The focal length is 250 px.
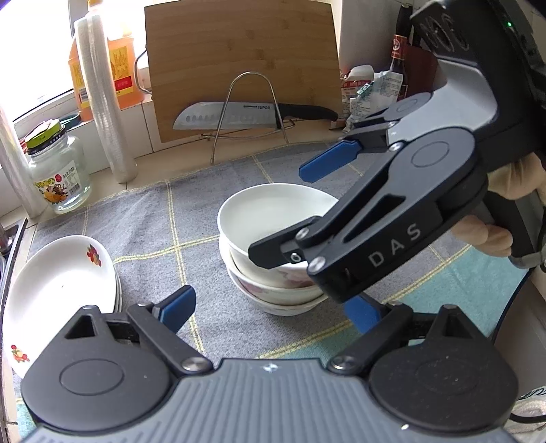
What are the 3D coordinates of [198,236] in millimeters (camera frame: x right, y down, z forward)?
(-89, 9, 304)

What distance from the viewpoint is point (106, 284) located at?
0.22 metres

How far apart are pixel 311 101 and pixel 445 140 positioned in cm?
41.1

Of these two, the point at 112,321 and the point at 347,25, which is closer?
the point at 112,321

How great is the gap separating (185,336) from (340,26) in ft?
2.09

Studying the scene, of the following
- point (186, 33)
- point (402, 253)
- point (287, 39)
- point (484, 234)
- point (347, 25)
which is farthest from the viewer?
point (347, 25)

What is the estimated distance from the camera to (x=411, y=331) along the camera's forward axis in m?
0.09

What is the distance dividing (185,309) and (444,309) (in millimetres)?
125

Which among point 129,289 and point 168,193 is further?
point 168,193

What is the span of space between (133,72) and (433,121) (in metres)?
0.47

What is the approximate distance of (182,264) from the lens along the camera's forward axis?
27.5 centimetres

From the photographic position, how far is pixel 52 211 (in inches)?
13.40

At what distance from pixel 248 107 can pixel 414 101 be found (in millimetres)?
306

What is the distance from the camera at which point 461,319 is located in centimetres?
7.1

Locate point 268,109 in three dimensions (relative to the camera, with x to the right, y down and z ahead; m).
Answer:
(-0.003, -0.205, 0.400)

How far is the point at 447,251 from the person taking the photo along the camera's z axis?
287 mm

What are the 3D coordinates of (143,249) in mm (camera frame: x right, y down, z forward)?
(-157, 25, 288)

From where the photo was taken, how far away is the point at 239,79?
0.36 meters

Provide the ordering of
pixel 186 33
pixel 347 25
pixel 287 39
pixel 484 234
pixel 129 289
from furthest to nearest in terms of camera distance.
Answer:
pixel 347 25
pixel 287 39
pixel 186 33
pixel 129 289
pixel 484 234

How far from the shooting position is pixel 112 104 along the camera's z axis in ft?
1.00

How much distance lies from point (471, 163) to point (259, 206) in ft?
0.61

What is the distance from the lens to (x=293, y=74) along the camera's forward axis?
39.9cm
